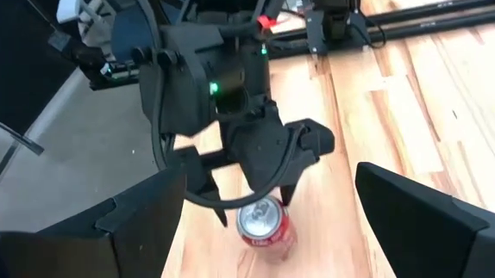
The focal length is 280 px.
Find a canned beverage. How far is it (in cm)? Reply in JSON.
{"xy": [264, 225], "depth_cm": 32.1}
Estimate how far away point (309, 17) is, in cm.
66.7
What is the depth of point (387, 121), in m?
0.49
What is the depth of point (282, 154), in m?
0.25
